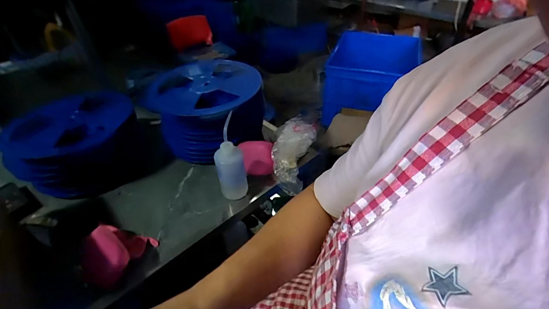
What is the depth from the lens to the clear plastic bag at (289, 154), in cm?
80.6
